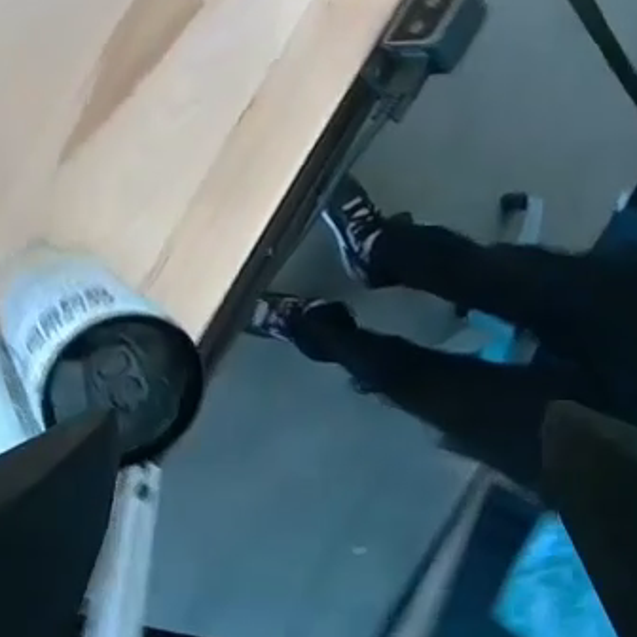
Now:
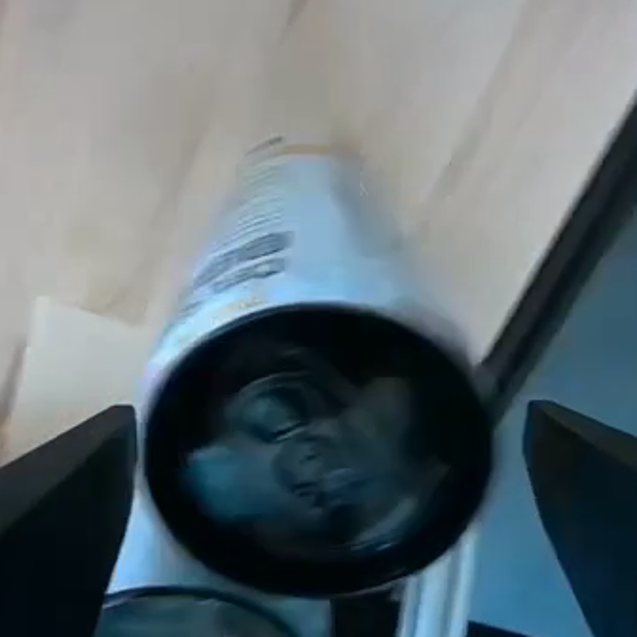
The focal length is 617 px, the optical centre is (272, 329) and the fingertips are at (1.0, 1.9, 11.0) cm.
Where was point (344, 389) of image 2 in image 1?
[140, 353]
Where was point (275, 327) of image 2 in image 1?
[113, 324]
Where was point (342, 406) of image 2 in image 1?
[140, 361]
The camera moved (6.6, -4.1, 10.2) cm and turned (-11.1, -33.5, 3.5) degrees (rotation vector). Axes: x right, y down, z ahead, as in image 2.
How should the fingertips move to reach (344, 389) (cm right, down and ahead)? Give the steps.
In image 1: (140, 353)
Lens distortion: small
Corrected for the turn = (140, 353) rotated by (11.1, 33.5, -3.5) degrees = (514, 224)
Shift in x = 514 - 344 = 170 px
Pixels from centre = 514 - 272 = 242 px
Depth = (focal length × move right - pixels from centre × move ahead) / shift = (617 × 6.6 - 242 × 10.2) / 170 = (4072.2 - 2468.4) / 170 = 1603.8 / 170 = 9.4 cm
Right of the camera = (x - centre x) × depth / focal length = (344 - 272) × 9.4 / 617 = 1.1 cm
Down from the camera = (y - centre y) × depth / focal length = (389 - 329) × 9.4 / 617 = 0.9 cm
Offset = (right, down, depth) - fingertips = (1.1, 0.9, 9.4) - (1.0, 1.9, 11.0) = (0.1, -1.0, -1.6) cm
Between the fingers? maybe
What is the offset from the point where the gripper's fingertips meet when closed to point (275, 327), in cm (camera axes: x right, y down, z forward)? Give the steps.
In image 1: (113, 324)
Lens distortion: small
Corrected for the turn = (113, 324) rotated by (11.1, 33.5, -3.5) degrees = (483, 196)
Shift in x = 483 - 275 = 208 px
Pixels from centre = 483 - 272 = 211 px
Depth = (focal length × move right - pixels from centre × move ahead) / shift = (617 × 6.6 - 211 × 10.2) / 208 = (4072.2 - 2152.2) / 208 = 1920 / 208 = 9.2 cm
Right of the camera = (x - centre x) × depth / focal length = (275 - 272) × 9.2 / 617 = 0.0 cm
Down from the camera = (y - centre y) × depth / focal length = (327 - 329) × 9.2 / 617 = 0.0 cm
Offset = (right, down, depth) - fingertips = (0.0, 0.0, 9.2) - (1.0, 1.9, 11.0) = (-1.0, -1.9, -1.8) cm
Between the fingers? no
